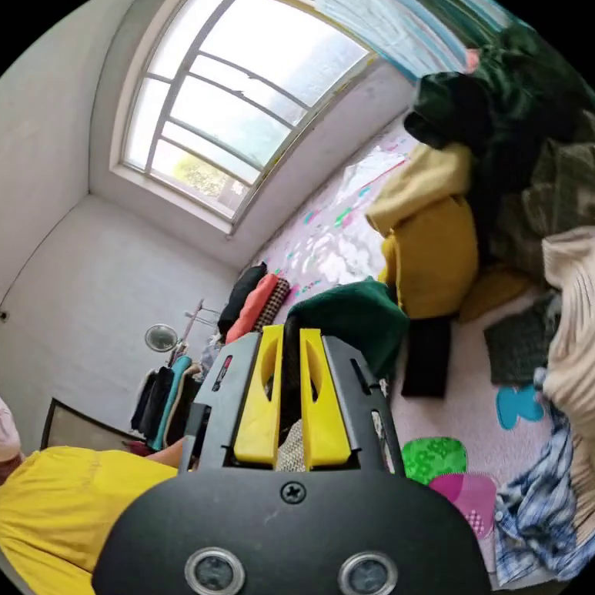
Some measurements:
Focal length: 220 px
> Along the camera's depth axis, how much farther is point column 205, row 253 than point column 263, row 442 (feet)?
9.4 feet.
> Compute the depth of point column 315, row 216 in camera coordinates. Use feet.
5.3 feet.
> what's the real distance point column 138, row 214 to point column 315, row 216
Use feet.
8.2 feet.
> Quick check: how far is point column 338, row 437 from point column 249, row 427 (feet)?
0.1 feet.
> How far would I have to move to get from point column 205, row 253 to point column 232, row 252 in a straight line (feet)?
1.5 feet.
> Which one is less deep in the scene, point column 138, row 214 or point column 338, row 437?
Point column 338, row 437.
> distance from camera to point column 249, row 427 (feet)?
0.2 feet.
